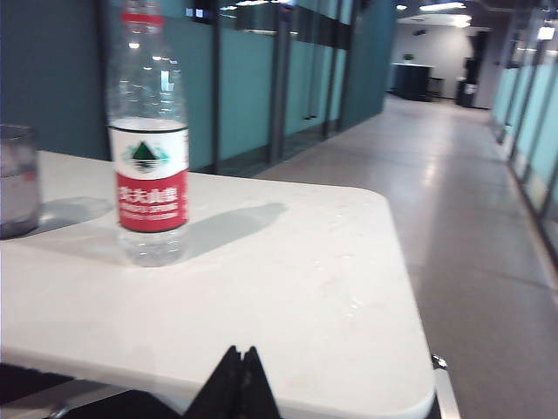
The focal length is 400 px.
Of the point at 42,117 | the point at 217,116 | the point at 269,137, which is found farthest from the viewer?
the point at 269,137

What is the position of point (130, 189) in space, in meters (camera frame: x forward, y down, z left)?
(0.342, -0.016, 0.132)

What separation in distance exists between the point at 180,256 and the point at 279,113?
3.350m

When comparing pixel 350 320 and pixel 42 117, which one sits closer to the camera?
pixel 350 320

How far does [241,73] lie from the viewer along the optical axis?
2.942 m

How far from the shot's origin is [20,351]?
0.858ft

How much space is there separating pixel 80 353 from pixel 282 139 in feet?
11.777

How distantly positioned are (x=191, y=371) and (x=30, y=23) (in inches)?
67.61

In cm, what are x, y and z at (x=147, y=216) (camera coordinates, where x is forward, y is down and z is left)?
(35.0, 0.8, 12.0)

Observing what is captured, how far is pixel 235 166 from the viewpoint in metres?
3.170

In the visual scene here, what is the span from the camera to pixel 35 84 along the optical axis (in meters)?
1.554

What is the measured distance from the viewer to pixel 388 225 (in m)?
0.516

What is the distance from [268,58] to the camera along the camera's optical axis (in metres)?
3.275

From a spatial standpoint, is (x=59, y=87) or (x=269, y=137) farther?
(x=269, y=137)

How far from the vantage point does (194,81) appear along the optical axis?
97.40 inches

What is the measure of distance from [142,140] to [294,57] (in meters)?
3.614

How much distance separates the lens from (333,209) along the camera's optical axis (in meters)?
0.562

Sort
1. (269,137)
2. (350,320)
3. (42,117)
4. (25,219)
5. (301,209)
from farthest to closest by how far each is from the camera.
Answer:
(269,137) > (42,117) > (301,209) > (25,219) > (350,320)

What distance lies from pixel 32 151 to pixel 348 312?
346mm

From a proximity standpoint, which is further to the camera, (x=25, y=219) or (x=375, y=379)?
(x=25, y=219)

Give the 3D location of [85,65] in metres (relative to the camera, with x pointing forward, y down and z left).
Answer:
(1.744, -0.622, 0.867)

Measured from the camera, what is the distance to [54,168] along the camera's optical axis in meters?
0.628

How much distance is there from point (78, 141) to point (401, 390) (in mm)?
1878
